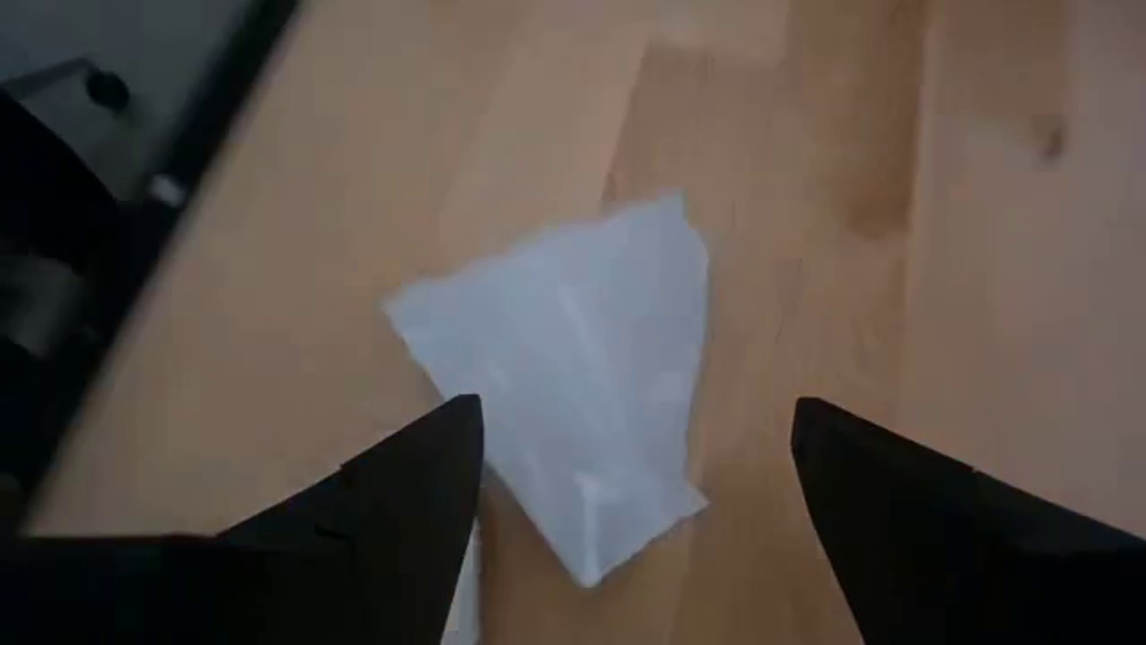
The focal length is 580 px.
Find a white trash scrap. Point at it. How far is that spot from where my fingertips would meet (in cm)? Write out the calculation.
Where the fingertips would meet: pixel (633, 424), depth ≈ 10.9 cm
White trash scrap: pixel (573, 375), depth ≈ 14.9 cm
Ahead = object depth - fingertip depth = 14.9 - 10.9 = 4.0 cm
Right of the fingertips ≈ -1.1 cm
Down from the fingertips ≈ -0.6 cm
Straight-line distance = √(ahead² + right² + down²) = √(4.0² + (-1.1)² + (-0.6)²) = 4.2 cm
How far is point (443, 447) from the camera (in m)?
0.084
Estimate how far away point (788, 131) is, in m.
0.172
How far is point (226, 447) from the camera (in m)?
0.149
